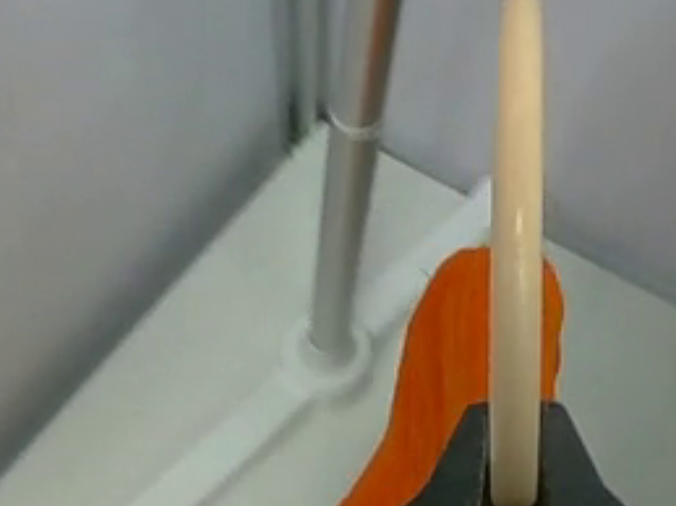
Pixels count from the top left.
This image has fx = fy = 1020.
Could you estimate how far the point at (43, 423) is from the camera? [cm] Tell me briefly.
The z-distance from the camera to the point at (43, 423) is 65 centimeters.
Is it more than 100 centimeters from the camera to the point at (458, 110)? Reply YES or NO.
NO.
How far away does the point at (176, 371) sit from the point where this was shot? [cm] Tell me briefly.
Seen from the camera, the point at (176, 371) lies at a depth of 66 centimeters.
